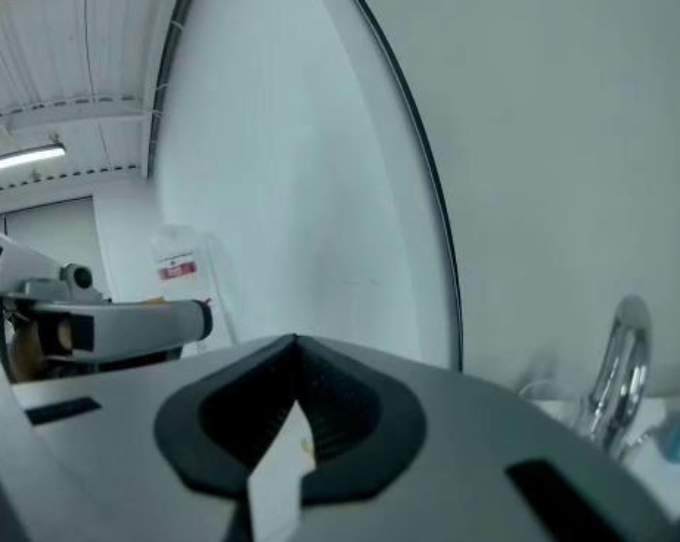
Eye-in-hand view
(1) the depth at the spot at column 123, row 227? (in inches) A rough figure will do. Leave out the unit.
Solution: 95
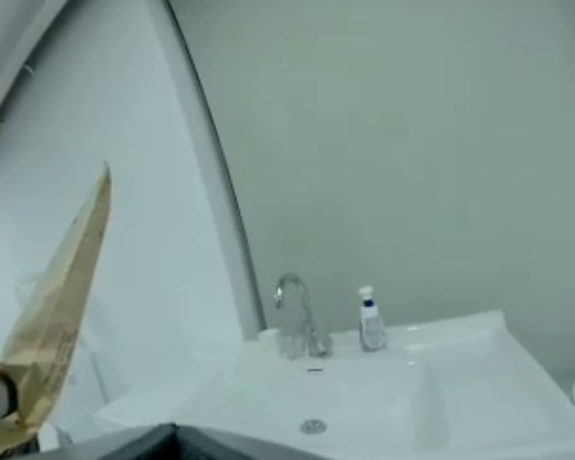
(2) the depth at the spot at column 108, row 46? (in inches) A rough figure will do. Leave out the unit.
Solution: 43
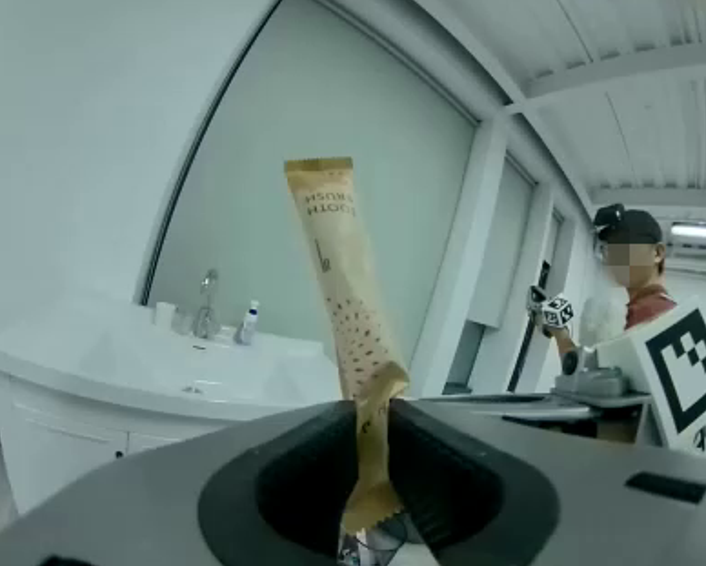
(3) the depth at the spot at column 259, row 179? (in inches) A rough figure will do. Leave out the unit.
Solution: 45
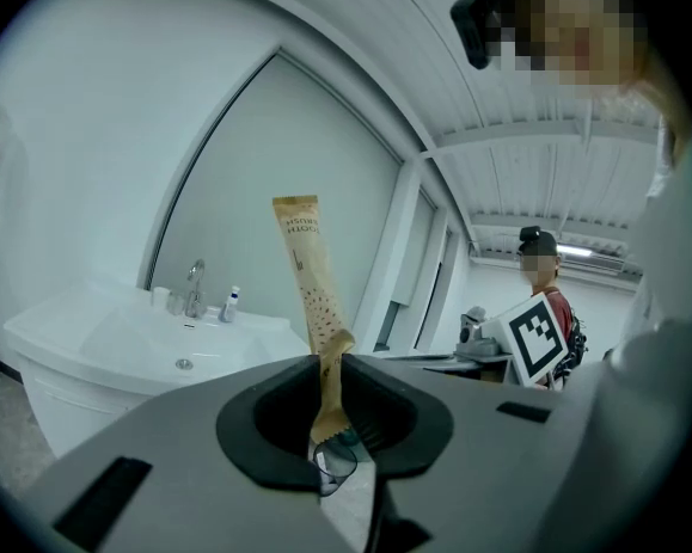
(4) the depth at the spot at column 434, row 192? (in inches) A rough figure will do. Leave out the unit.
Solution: 87
